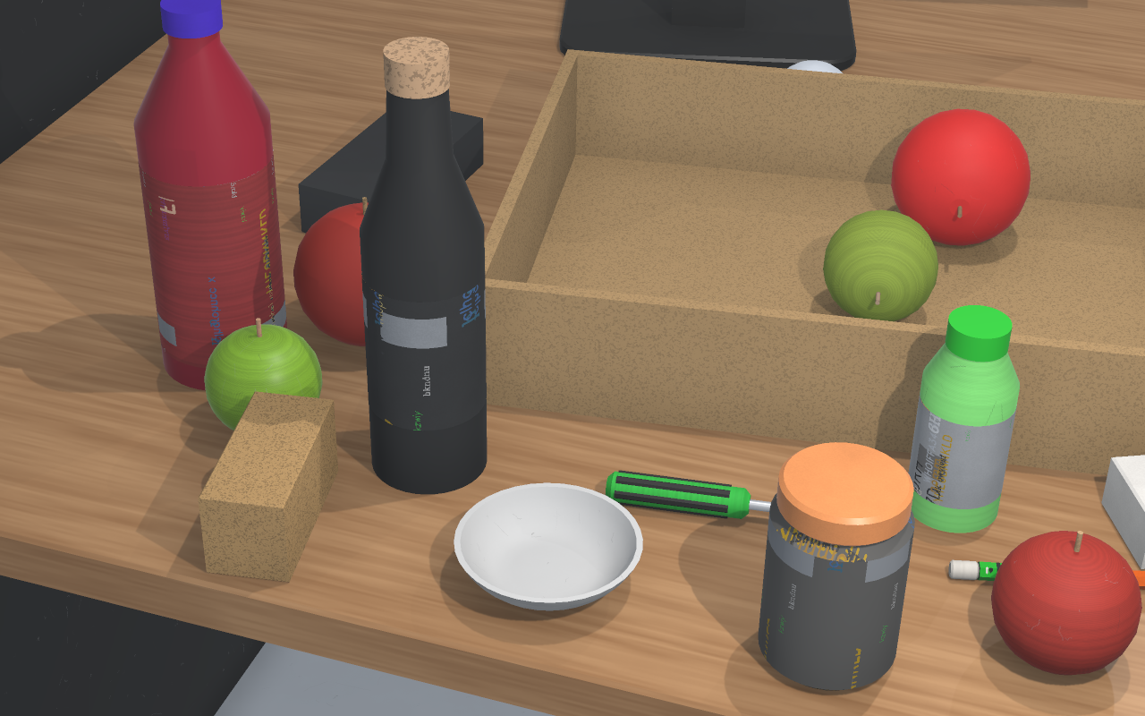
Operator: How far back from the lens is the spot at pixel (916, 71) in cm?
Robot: 139.9 cm
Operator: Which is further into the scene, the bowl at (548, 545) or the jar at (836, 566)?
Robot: the bowl
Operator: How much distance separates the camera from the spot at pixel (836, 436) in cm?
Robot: 100.7 cm
